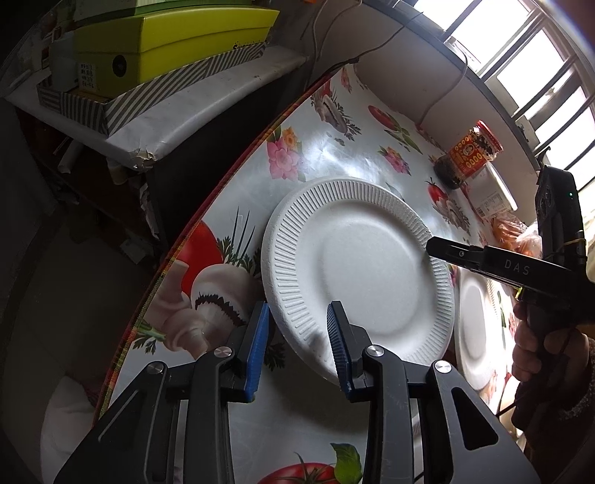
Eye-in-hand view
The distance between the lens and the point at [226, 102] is 8.5 in.
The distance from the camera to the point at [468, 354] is 7.3 in.
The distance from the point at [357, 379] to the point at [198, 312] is 3.5 in.
